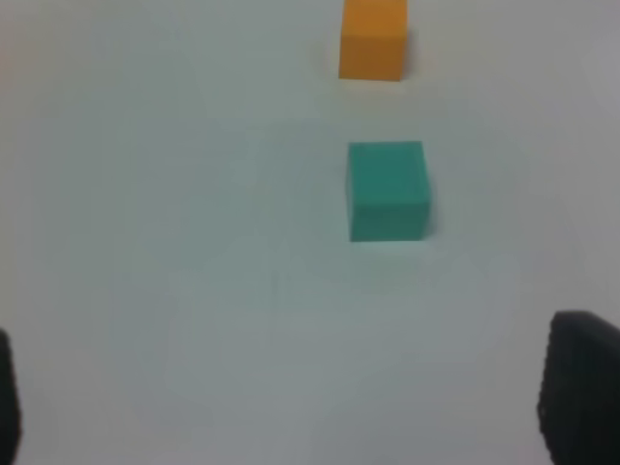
Is the width of the teal cube at pixel 388,187 larger than 0.07 meters?
=> Nope.
To get the orange block at pixel 375,22 to the teal cube at pixel 388,187, which way does it have to go in the frame: down or up?
=> Down.
